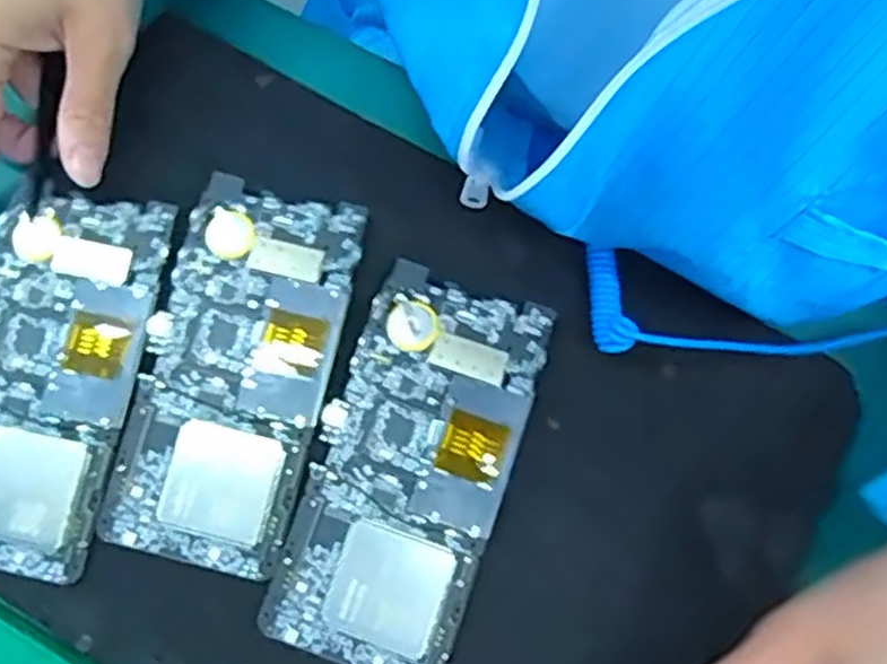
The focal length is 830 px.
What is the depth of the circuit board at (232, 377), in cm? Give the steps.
Edge pixels: (279, 198), (186, 563)
True span ≈ 15.3 cm
Span in pixels = sqrt((279 - 186)^2 + (563 - 198)^2) = 377 px
Distance = focal length * true span / span in pixels = 830 * 15.3 / 377 = 33.7 cm
